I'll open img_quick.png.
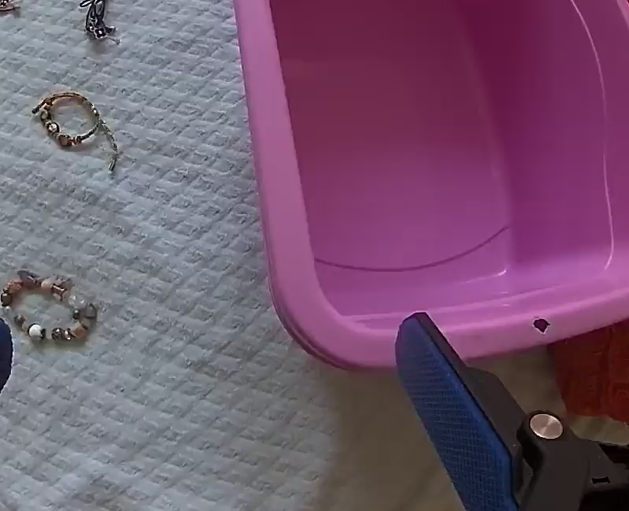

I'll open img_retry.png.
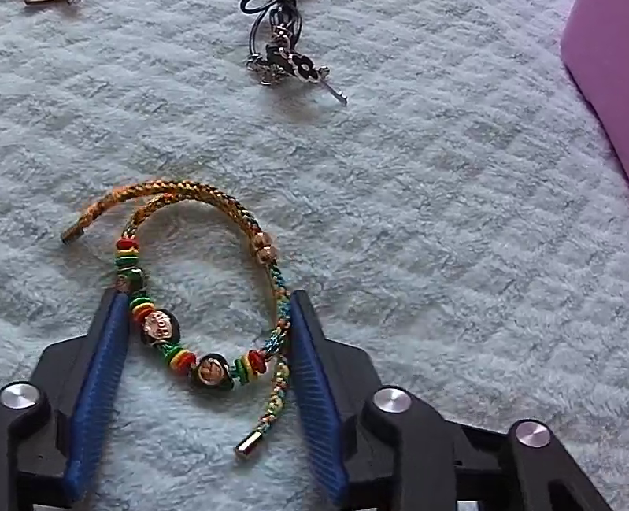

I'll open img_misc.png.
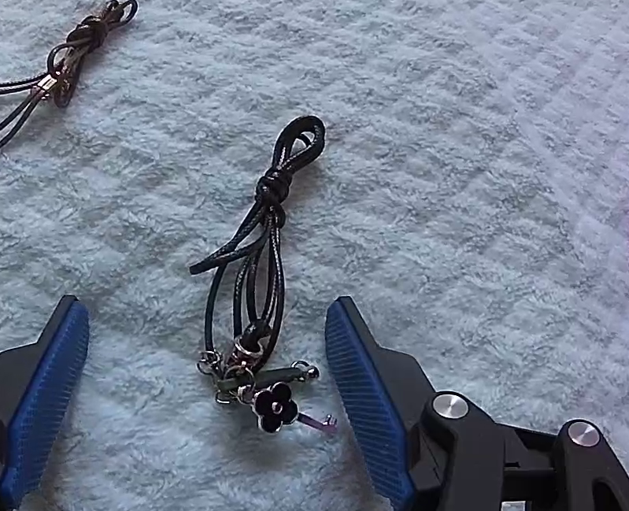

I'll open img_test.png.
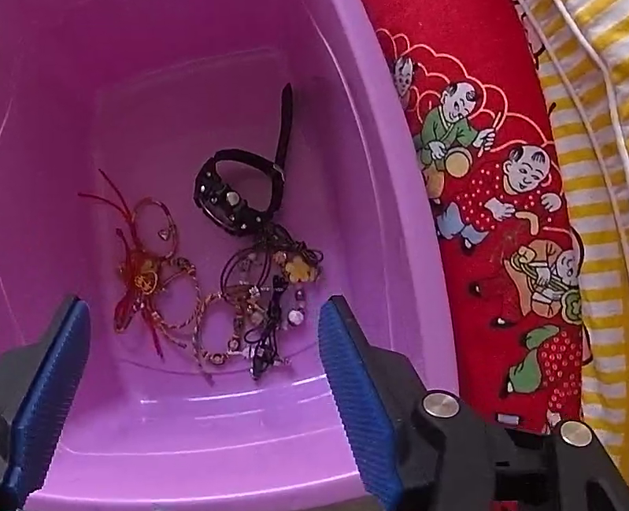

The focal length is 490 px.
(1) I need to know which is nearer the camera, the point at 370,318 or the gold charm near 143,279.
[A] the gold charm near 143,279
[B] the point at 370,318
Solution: [B] the point at 370,318
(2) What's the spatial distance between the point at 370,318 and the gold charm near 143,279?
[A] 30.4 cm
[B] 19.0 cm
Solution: [B] 19.0 cm
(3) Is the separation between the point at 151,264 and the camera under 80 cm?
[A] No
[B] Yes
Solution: [B] Yes
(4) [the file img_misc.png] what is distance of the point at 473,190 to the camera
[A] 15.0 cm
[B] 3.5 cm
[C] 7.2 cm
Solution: [A] 15.0 cm
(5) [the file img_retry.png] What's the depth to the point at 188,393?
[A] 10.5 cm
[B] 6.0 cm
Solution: [A] 10.5 cm
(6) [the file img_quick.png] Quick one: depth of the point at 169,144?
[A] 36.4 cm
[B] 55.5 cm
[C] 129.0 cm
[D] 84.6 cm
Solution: [A] 36.4 cm
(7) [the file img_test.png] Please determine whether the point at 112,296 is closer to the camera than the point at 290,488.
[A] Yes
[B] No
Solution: [B] No
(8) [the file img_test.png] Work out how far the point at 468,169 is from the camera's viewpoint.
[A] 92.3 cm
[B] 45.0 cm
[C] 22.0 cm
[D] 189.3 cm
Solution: [C] 22.0 cm
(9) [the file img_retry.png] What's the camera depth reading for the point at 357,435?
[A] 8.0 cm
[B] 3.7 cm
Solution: [A] 8.0 cm
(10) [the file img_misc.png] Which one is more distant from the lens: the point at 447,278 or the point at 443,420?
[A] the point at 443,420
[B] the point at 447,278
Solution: [B] the point at 447,278
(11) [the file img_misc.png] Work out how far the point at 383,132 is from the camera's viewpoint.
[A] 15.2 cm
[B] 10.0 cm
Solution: [A] 15.2 cm
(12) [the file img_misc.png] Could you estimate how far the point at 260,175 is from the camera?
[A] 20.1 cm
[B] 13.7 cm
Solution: [B] 13.7 cm
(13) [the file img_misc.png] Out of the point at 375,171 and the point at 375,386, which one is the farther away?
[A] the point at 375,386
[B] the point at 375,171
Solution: [B] the point at 375,171
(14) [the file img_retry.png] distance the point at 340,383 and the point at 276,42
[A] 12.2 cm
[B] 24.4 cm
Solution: [A] 12.2 cm
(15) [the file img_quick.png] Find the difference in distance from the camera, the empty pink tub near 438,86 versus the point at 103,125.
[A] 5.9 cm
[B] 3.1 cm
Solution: [A] 5.9 cm
